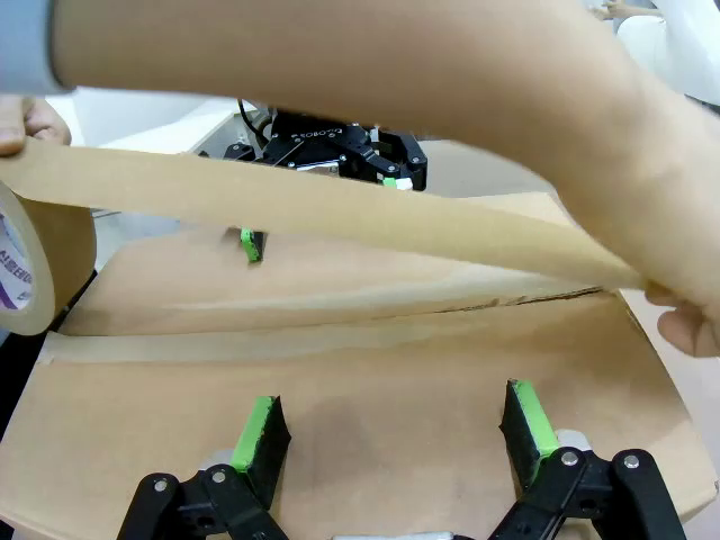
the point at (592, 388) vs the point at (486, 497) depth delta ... 2.6cm
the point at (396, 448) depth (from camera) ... 13.7cm
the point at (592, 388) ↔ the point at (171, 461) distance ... 17.0cm
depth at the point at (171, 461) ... 13.8cm
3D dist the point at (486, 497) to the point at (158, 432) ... 13.1cm
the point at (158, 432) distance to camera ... 14.9cm
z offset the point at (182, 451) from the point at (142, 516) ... 6.3cm
